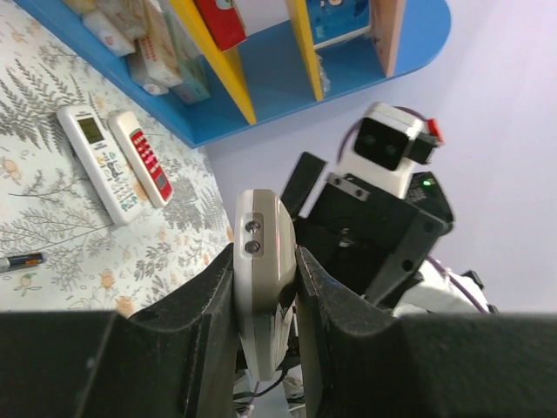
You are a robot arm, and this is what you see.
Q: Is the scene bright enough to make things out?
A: Yes, it's well lit
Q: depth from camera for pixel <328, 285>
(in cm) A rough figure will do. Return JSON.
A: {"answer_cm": 10}
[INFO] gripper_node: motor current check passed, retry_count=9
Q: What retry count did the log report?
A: 9
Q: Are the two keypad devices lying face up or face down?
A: Face up
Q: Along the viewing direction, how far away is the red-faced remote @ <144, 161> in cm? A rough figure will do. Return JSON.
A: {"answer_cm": 45}
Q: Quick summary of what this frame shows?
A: A wrist-camera view of a gripper over a leaf-patterned surface with two handheld keypad devices, a colourful shelf unit at the top and a black and white robot arm on the right.
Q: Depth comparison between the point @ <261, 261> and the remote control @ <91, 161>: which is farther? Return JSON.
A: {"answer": "remote control"}
